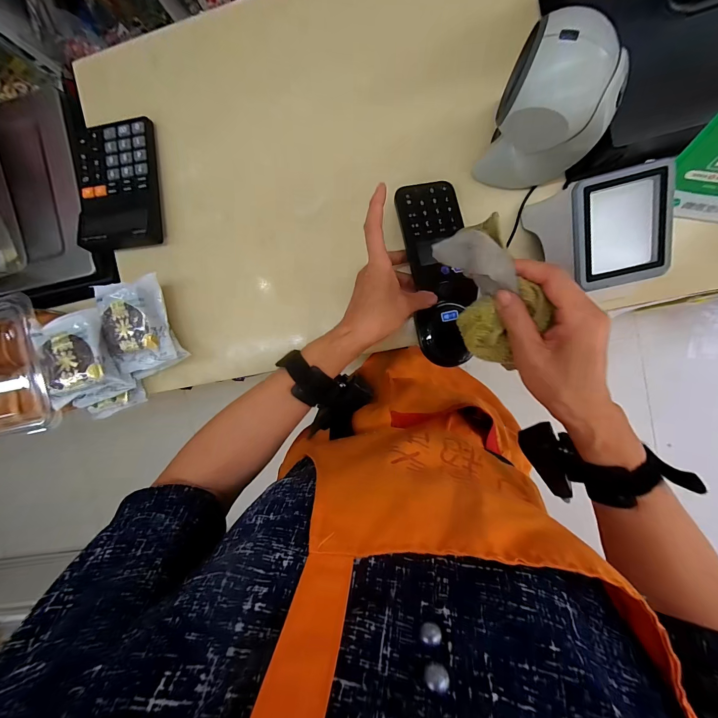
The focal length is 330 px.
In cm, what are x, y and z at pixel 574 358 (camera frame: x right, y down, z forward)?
(15.6, -0.1, 23.7)

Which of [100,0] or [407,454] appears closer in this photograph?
[407,454]

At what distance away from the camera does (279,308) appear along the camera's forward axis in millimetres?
463

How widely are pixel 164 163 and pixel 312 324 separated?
30.3 cm

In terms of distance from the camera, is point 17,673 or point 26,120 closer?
point 17,673

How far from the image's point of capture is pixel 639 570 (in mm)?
258

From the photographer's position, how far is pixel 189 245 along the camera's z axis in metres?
0.464

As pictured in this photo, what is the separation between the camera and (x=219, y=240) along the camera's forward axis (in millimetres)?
464

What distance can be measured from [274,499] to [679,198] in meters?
0.510

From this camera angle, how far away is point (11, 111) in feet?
1.681

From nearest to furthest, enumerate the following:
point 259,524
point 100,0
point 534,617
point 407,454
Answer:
point 534,617
point 259,524
point 407,454
point 100,0

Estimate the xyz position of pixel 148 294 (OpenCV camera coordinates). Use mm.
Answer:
(-275, -84, 429)

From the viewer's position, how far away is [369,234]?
336 millimetres

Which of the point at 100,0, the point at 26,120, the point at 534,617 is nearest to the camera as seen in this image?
the point at 534,617

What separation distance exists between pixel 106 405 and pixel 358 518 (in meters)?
0.460

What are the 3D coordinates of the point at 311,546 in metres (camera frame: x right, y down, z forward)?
(-0.026, 0.104, 0.182)

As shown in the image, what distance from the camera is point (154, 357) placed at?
440 mm

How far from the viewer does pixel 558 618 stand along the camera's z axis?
0.156 metres

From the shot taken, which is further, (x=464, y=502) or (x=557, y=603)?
(x=464, y=502)

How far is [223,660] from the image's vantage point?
0.141 meters

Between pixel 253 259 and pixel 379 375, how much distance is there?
0.255 m

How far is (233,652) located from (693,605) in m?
0.309

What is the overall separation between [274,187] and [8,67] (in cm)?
148.5
